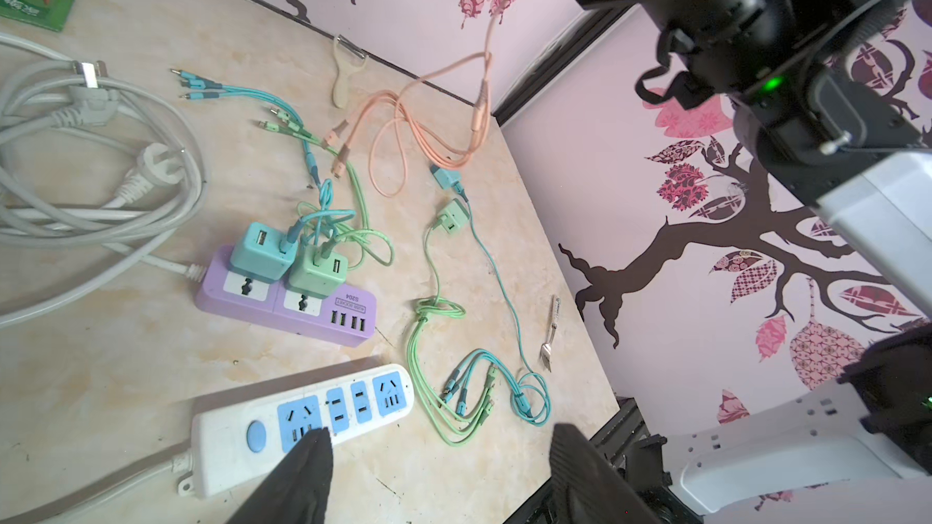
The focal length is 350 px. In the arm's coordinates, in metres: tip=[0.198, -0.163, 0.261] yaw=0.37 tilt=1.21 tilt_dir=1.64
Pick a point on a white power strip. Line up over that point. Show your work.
White power strip: pixel (227, 439)
Going straight down, the gripper lands at: (217, 500)
Gap right in the picture ≈ -0.011 m (measured parallel to the ground, though from here the point appears right of the landing spot)
Gap up in the picture ≈ 0.032 m
Picture right, in the arm's axes = (cos(yaw), sin(yaw)) = (cos(0.37), sin(0.37)) = (0.932, 0.362)
Picture up, in the arm's axes = (-sin(yaw), cos(yaw)) = (-0.362, 0.932)
Move = gap right · picture right + gap up · picture up = -0.011 · (0.932, 0.362) + 0.032 · (-0.362, 0.932) = (-0.022, 0.026) m
Target = tip + move = (0.198, -0.163) + (-0.022, 0.026) = (0.176, -0.137) m
Length of the move = √((-0.022)² + 0.026²) = 0.034 m
Lined up to begin with (within 0.02 m)? 0.034 ≥ 0.02, so no
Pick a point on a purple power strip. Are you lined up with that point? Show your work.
Purple power strip: pixel (258, 304)
Going straight down, the gripper lands at: (217, 500)
Gap right in the picture ≈ -0.018 m (measured parallel to the ground, though from here the point appears right of the landing spot)
Gap up in the picture ≈ 0.129 m
Picture right, in the arm's axes = (cos(yaw), sin(yaw)) = (cos(0.37), sin(0.37)) = (0.932, 0.362)
Picture up, in the arm's axes = (-sin(yaw), cos(yaw)) = (-0.362, 0.932)
Move = gap right · picture right + gap up · picture up = -0.018 · (0.932, 0.362) + 0.129 · (-0.362, 0.932) = (-0.063, 0.114) m
Target = tip + move = (0.198, -0.163) + (-0.063, 0.114) = (0.135, -0.049) m
Length of the move = √((-0.063)² + 0.114²) = 0.130 m
Lined up (within 0.02 m)? 0.130 ≥ 0.02, so no
